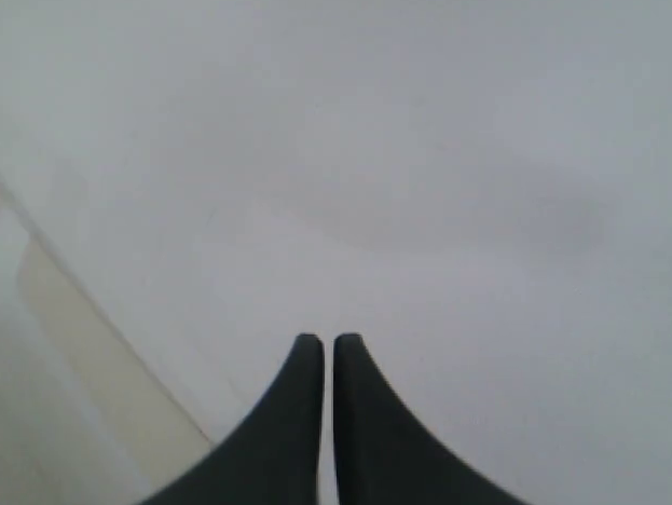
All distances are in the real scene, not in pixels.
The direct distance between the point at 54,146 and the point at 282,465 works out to 12.1 inches.
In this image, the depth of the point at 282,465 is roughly 2.7 inches.
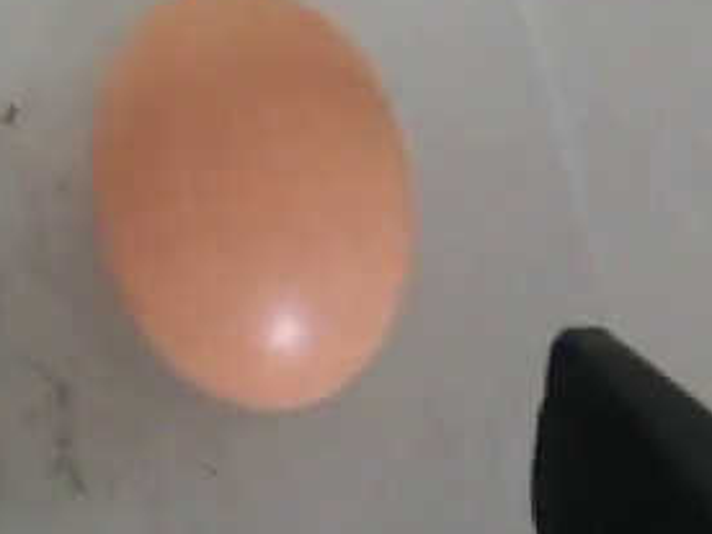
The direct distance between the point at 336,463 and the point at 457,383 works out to 0.9 inches.
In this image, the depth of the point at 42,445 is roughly 7.7 inches.
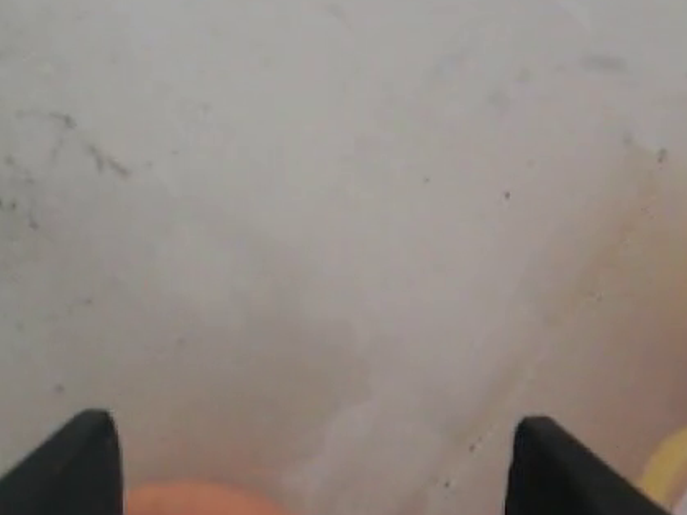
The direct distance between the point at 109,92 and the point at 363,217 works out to 2.2 inches.
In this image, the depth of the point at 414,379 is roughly 6.8 inches.
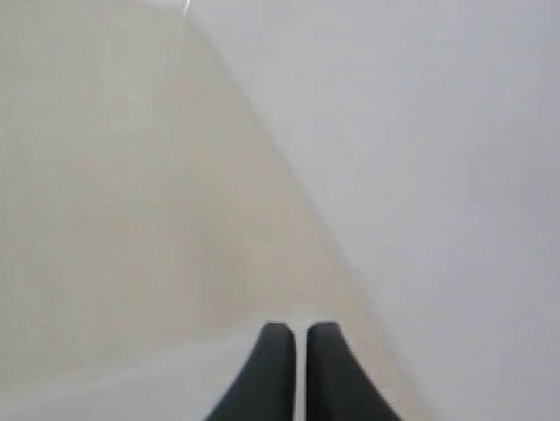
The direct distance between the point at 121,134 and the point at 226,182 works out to 3.7 inches.
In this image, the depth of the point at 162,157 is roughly 20.7 inches.
